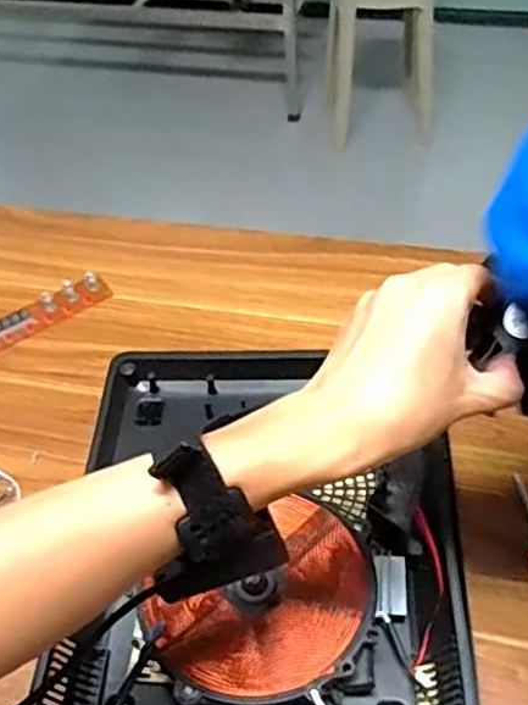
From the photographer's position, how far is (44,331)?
75.1 centimetres

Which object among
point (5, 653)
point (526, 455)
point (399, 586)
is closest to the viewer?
point (5, 653)

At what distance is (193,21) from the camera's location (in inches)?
96.74

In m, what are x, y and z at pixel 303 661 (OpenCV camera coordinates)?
(0.025, 0.195, 0.445)

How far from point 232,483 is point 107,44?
2656 mm

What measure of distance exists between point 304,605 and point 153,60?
2550 mm

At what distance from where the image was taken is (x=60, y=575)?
0.30 m

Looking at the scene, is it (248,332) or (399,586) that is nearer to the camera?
(399,586)

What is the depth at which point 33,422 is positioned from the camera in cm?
67.7

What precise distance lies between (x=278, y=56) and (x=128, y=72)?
58.9cm

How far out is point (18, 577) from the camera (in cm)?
29.2

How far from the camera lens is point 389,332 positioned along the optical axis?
0.37 meters

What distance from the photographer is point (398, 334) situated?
0.37 m

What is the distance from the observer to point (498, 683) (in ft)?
1.53

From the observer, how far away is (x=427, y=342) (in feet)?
1.18

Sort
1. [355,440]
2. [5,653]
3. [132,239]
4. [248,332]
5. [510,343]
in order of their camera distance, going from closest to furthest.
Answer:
1. [5,653]
2. [355,440]
3. [510,343]
4. [248,332]
5. [132,239]

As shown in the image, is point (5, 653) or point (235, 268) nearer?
point (5, 653)

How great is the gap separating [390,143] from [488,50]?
0.39m

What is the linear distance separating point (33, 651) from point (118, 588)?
1.74 inches

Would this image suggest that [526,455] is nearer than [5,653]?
No

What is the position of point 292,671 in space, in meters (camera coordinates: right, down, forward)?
(0.018, 0.200, 0.441)

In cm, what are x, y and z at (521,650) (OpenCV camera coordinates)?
(17.7, 20.5, 48.3)

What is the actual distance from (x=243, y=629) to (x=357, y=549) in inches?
3.75
